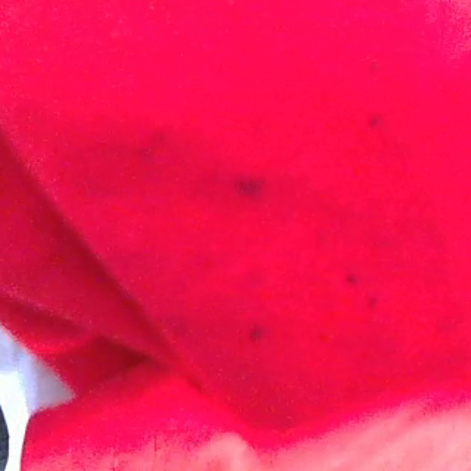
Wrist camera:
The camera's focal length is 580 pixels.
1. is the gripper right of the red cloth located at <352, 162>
No
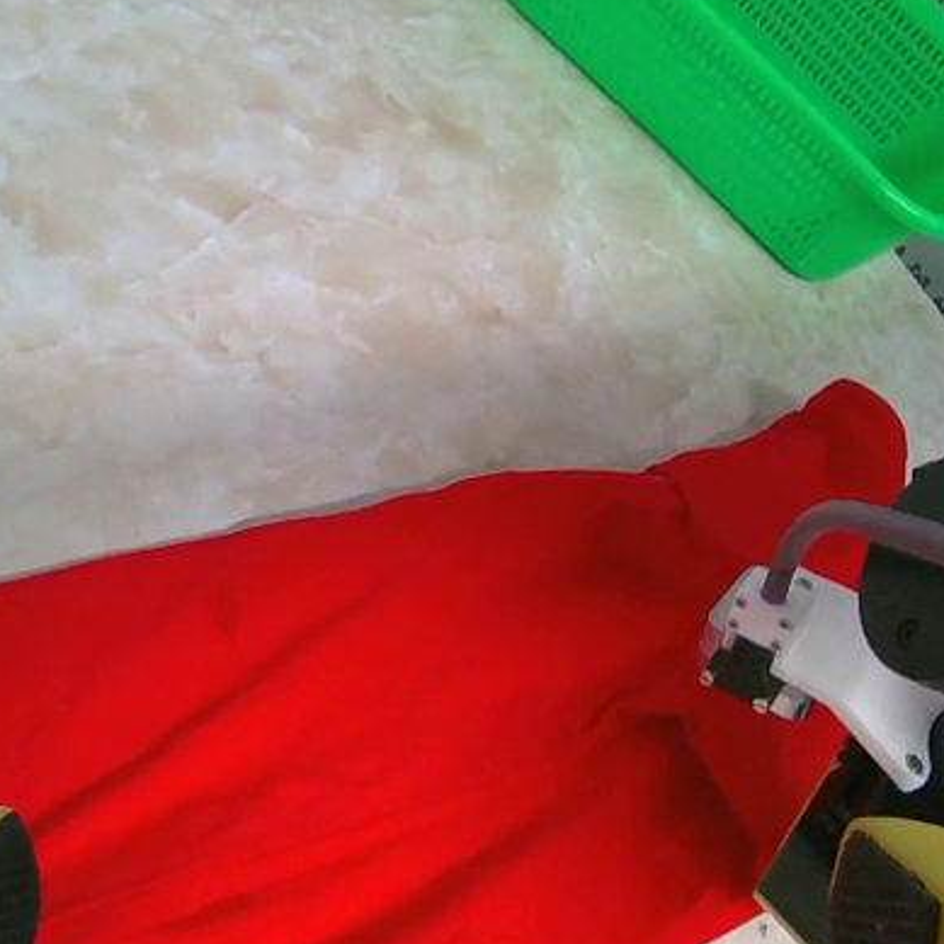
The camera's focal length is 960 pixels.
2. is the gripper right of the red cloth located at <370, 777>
Yes
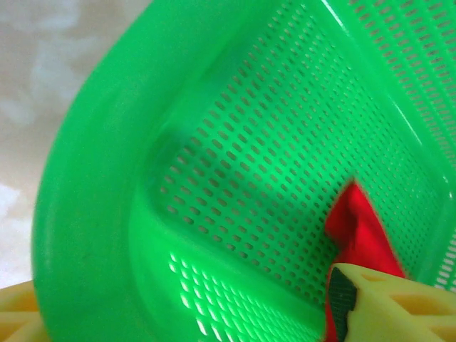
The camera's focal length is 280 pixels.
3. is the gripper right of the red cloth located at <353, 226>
No
